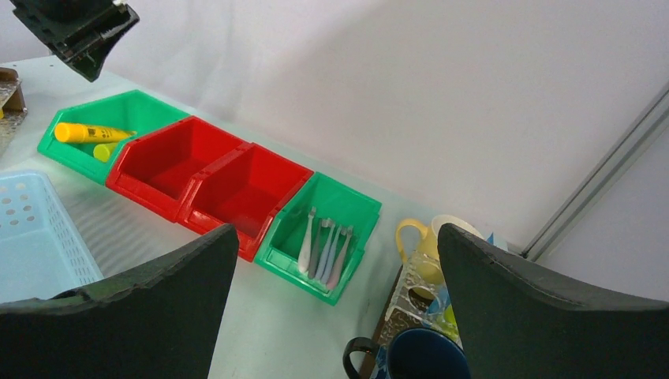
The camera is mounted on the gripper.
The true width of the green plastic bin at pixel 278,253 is 4.8 in.
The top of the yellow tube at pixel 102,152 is 2.4 in above the table.
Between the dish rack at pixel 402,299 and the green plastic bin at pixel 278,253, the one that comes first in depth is the dish rack.
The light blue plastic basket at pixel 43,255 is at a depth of 15.3 in.
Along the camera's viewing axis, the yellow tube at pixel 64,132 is 18.9 in out.
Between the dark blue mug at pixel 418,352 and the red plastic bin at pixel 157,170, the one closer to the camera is the dark blue mug.
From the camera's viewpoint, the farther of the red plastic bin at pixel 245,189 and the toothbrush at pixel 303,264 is the red plastic bin.
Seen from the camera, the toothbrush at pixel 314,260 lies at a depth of 17.0 in.
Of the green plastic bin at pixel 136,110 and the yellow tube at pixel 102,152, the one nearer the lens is the yellow tube.
